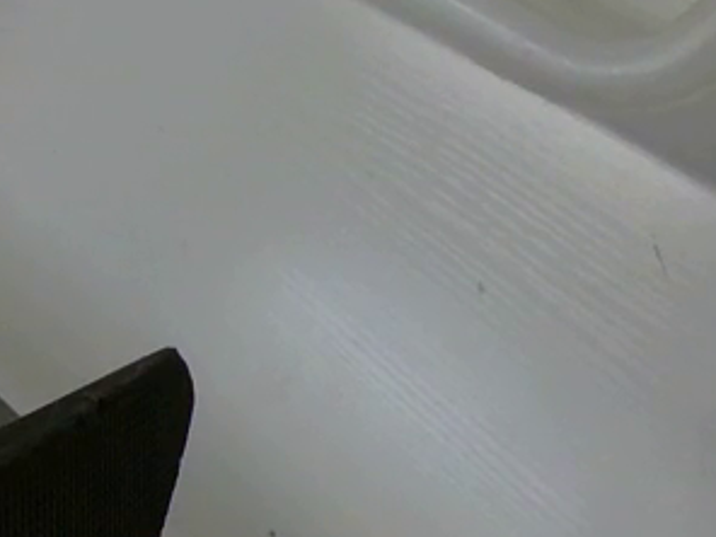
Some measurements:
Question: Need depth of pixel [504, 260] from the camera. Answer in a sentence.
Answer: From where the picture was taken, pixel [504, 260] is about 362 millimeters away.

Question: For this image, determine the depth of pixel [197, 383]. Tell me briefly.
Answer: The depth of pixel [197, 383] is 440 millimeters.

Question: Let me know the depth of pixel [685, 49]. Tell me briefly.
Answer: The depth of pixel [685, 49] is 196 millimeters.

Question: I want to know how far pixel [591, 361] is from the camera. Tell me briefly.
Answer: Pixel [591, 361] appears at a camera distance of 345 millimeters.

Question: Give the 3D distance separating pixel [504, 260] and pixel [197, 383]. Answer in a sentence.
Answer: The segment joining pixel [504, 260] and pixel [197, 383] has a length of 158 millimeters.

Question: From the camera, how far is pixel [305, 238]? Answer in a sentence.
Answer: As far as I can tell, pixel [305, 238] is 409 millimeters from the camera.

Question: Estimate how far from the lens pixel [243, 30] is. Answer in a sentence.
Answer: Relative to the camera, pixel [243, 30] sits at a depth of 424 millimeters.

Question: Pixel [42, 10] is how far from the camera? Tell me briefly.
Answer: From the lens, pixel [42, 10] is about 487 millimeters away.

